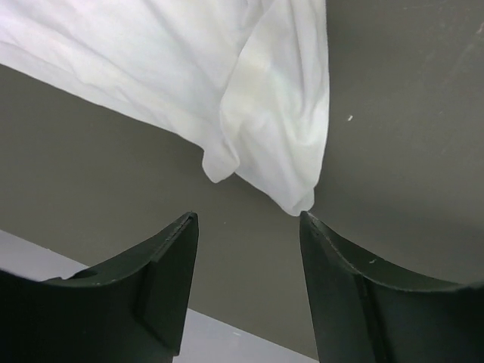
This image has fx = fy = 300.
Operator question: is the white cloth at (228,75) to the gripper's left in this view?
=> Yes.
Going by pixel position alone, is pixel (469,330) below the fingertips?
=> Yes.
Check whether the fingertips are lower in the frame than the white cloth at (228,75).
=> Yes.
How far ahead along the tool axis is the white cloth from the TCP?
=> 4.1 in in the pointing direction.
